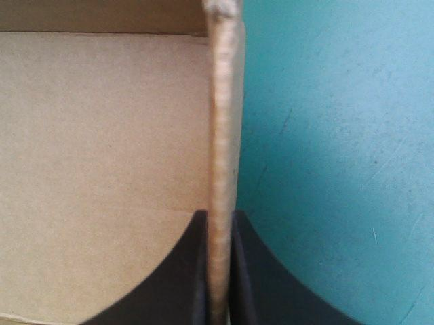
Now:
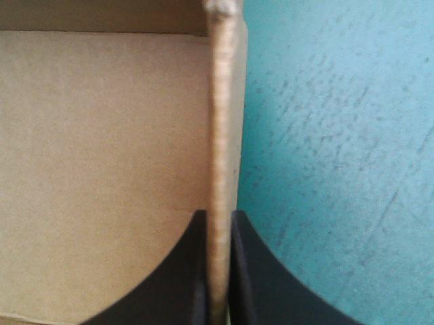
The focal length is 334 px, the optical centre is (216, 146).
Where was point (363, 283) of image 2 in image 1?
hidden
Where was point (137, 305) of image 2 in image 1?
on the gripper
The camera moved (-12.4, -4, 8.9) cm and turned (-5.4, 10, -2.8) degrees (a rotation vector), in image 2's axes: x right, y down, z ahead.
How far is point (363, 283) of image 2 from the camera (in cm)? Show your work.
Same point in image 1: hidden, so can't triangulate
Depth: about 21.3 cm
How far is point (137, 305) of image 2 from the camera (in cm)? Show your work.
Same point in image 1: it moves with the camera, so can't triangulate
Depth: about 6.5 cm
